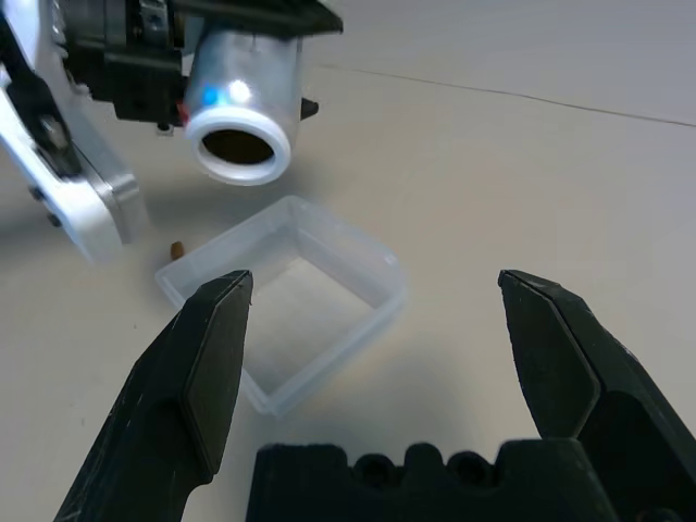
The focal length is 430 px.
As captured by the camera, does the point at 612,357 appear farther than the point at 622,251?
No

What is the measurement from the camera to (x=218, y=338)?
97mm

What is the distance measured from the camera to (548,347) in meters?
0.097

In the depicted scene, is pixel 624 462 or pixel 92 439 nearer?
pixel 624 462

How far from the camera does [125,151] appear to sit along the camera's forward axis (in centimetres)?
50.4

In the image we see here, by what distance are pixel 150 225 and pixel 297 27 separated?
237 mm

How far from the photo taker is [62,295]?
31.6 centimetres

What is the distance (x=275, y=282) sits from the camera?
29.3 cm

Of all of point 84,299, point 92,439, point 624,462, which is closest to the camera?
point 624,462

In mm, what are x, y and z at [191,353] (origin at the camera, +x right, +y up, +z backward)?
(-30, -19, -86)

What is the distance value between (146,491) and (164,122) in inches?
7.99

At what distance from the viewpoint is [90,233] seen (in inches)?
7.10

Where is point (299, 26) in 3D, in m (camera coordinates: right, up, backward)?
(-0.020, 0.109, -0.199)

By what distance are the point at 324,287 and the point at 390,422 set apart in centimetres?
10.4

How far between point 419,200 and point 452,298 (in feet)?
0.349

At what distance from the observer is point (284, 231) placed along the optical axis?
11.61 inches

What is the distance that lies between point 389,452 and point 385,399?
2.7cm

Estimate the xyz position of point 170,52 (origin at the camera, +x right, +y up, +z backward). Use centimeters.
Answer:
(-7.9, 9.7, -19.8)

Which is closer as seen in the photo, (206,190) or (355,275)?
(355,275)

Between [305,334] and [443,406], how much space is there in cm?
8.9

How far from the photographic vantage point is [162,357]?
85 mm

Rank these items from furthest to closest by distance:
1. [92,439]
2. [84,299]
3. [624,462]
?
[84,299] → [92,439] → [624,462]

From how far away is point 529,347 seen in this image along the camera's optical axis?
107 millimetres
